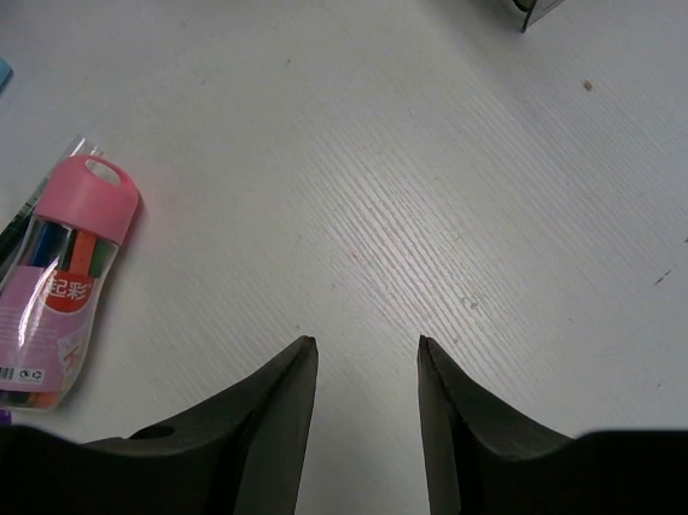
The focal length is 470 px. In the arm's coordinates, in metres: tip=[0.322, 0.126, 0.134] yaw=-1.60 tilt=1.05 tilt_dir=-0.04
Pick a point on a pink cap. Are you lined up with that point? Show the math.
Pink cap: pixel (79, 199)
Spot straight below the gripper: (368, 361)
Gap right in the image: about -0.150 m
Gap up in the image: about 0.079 m
Image right, in the arm's axes = (cos(yaw), sin(yaw)) = (cos(-1.60), sin(-1.60)) = (-0.029, -1.000)
Image up, in the arm's axes = (-sin(yaw), cos(yaw)) = (1.000, -0.029)
Move = gap right * image right + gap up * image up = -0.150 * (-0.029, -1.000) + 0.079 * (1.000, -0.029) = (0.083, 0.148) m
Goal = tip + move = (0.322, 0.126) + (0.083, 0.148) = (0.405, 0.274) m
Length of the move = sqrt(0.083^2 + 0.148^2) = 0.170 m
Lined up (within 0.02 m)? 0.170 >= 0.02, so no
